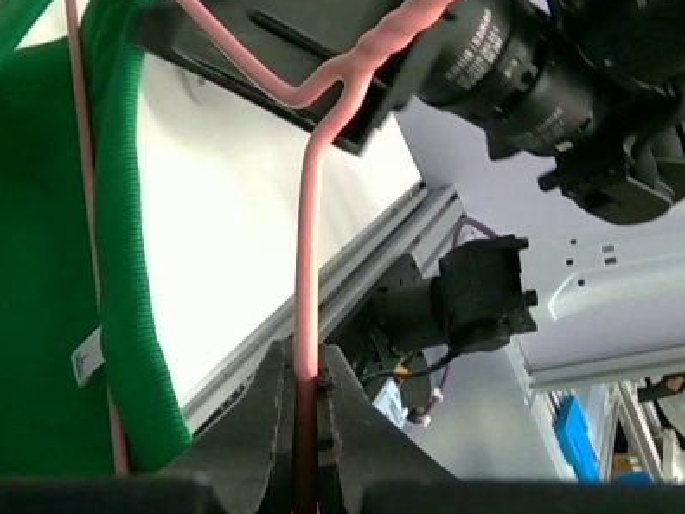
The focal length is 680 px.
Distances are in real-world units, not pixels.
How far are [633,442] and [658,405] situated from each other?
154 mm

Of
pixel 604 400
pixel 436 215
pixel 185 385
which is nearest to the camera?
pixel 185 385

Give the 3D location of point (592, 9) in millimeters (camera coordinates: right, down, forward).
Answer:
(97, -96, 264)

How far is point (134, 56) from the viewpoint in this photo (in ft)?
0.65

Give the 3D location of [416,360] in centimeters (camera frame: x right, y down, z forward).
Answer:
(7.2, 10.2, 66.6)

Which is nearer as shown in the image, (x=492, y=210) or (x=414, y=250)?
(x=414, y=250)

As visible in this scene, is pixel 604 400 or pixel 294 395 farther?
pixel 604 400

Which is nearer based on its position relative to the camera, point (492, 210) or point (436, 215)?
point (436, 215)

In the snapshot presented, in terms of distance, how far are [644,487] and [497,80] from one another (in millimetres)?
252

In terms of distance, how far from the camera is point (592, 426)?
3.617ft

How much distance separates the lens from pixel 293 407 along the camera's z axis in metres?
0.10

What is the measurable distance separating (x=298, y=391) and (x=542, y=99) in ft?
0.71

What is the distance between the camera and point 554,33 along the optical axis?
0.28m

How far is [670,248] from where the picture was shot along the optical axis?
50.8 centimetres

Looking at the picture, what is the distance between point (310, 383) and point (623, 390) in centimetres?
132.1

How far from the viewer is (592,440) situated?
3.587ft

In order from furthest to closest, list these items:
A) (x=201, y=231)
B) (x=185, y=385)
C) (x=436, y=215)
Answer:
(x=436, y=215) → (x=201, y=231) → (x=185, y=385)

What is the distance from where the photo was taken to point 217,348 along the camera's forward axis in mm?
457

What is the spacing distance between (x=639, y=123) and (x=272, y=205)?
314mm

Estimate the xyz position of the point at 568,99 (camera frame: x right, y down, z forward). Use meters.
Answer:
(0.096, -0.067, 0.289)

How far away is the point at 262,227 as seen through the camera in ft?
1.75

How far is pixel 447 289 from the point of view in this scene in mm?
576

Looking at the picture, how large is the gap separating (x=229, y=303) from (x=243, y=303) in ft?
0.05
